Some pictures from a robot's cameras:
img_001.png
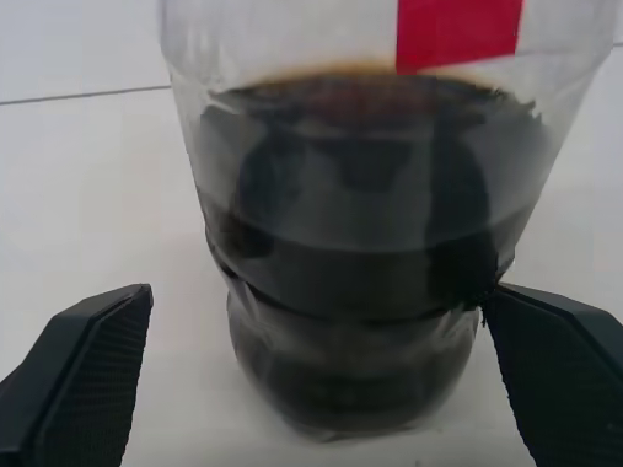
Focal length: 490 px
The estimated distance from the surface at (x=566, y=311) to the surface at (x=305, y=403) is 5.8cm.
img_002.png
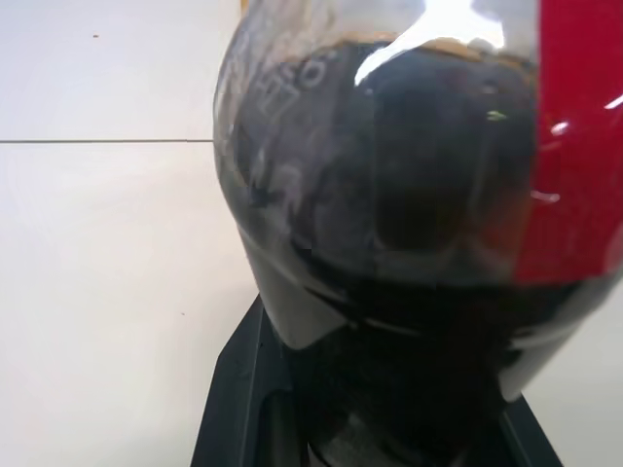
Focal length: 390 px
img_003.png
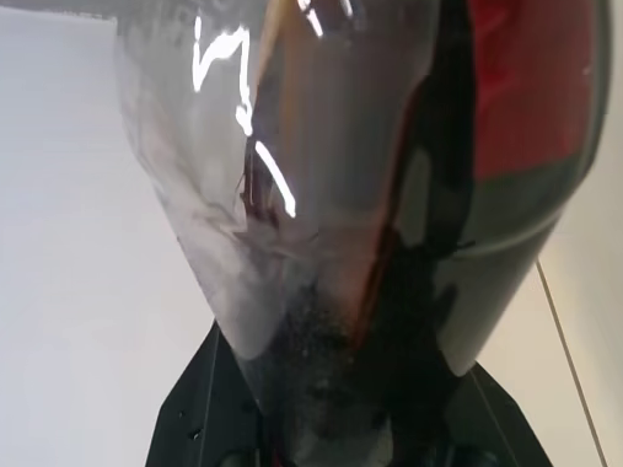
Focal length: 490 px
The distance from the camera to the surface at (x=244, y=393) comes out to 6.6cm.
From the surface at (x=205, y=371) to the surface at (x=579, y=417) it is 23.5cm.
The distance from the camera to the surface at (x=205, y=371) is 6.9cm.
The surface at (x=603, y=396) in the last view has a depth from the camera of 22.7cm.
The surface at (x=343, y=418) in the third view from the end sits 10.8cm from the camera.
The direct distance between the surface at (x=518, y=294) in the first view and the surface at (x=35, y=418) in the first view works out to 7.9cm.
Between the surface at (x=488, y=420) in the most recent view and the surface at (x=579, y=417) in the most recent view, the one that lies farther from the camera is the surface at (x=579, y=417) in the most recent view.
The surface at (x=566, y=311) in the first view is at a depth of 7.7cm.
